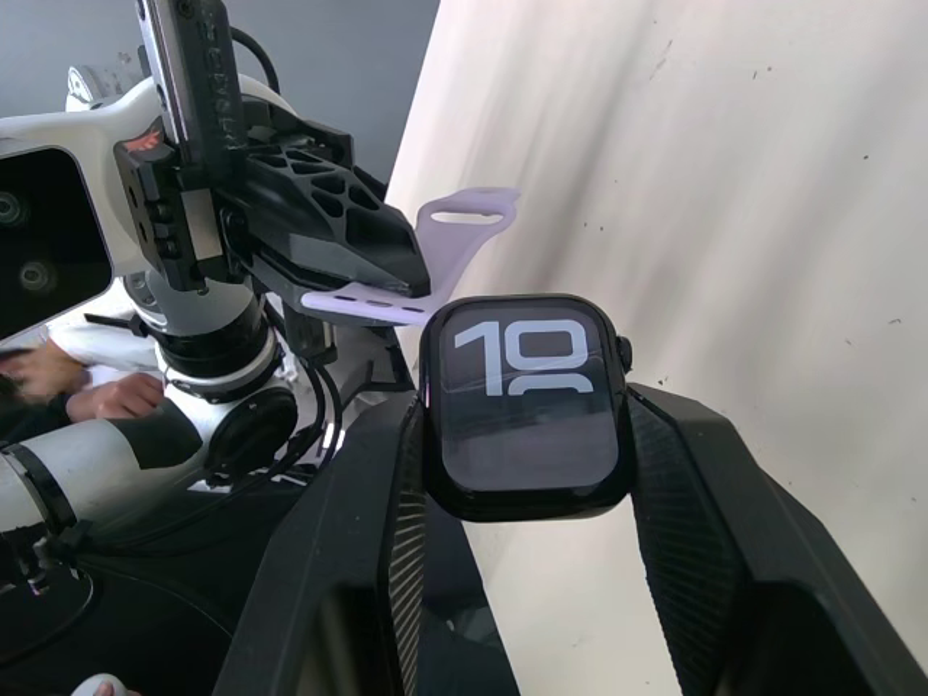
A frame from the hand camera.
Estimate the distance from the camera to the strap at (435, 261). Answer in a sentence.
Answer:
The strap at (435, 261) lies at roughly 12.8 cm from the camera.
I'm curious how wide the watch at (527, 398) is. Answer in a sentence.
Answer:
The width across the watch at (527, 398) works out to 3.3 cm.
what is distance of the watch at (527, 398) to the camera
Answer in a sentence.
Answer:
From where the picture was taken, the watch at (527, 398) is about 9.5 cm away.
